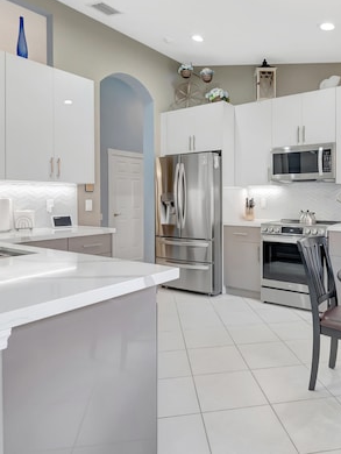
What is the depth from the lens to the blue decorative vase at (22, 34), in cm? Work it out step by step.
Opposite edges: (20, 15), (23, 58)
Physical size parallel to the image plane ≈ 36.7 cm
Size in pixels = √((23 - 20)² + (58 - 15)²) = 43 px
Focal length ≈ 360 px
Depth = focal length × physical size / size in pixels = 360 × 36.7 / 43 = 307.3 cm
